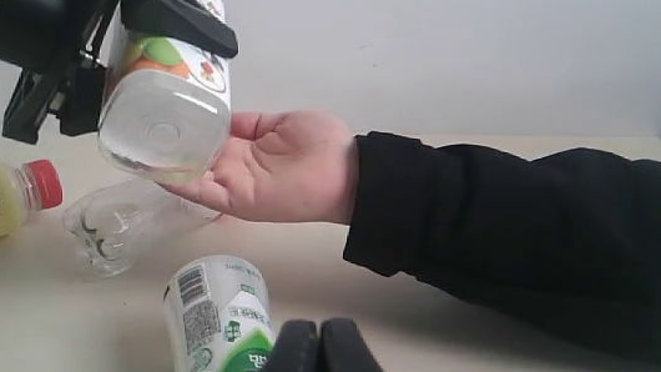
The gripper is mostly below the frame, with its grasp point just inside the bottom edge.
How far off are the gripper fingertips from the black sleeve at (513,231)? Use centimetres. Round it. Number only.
24
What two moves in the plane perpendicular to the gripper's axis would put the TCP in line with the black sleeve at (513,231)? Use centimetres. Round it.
11 right, 6 down
